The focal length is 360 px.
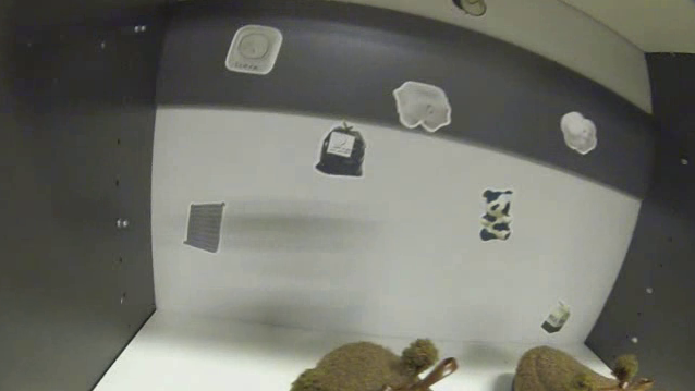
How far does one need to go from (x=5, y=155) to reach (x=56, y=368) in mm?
125

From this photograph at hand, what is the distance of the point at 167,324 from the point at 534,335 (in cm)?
36.3

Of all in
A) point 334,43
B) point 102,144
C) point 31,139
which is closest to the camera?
point 31,139

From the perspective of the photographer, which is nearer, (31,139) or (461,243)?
(31,139)

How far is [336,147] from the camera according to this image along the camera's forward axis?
0.262 metres

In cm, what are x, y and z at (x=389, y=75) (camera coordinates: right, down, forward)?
(3.5, -10.8, 26.0)

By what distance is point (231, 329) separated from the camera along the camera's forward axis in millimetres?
248

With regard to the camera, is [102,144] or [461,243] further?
[461,243]

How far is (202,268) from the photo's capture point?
0.854 ft

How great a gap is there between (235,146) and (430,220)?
6.53 inches

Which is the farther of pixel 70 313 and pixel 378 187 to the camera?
pixel 378 187

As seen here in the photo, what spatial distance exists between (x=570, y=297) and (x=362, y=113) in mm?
293

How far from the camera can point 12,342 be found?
0.083m

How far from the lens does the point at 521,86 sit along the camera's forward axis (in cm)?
27.4

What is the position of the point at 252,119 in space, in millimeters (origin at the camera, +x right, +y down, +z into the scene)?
(-68, -67, 251)

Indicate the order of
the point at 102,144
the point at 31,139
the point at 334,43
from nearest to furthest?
the point at 31,139 < the point at 102,144 < the point at 334,43

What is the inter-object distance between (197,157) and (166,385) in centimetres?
18.6

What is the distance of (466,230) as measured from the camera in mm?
285

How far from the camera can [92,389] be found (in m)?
0.137

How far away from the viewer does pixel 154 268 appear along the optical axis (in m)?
0.254

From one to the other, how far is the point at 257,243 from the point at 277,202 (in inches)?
1.61

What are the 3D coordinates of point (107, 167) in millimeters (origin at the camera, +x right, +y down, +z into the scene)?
(-143, -28, 176)

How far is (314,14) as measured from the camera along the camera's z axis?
0.800 ft
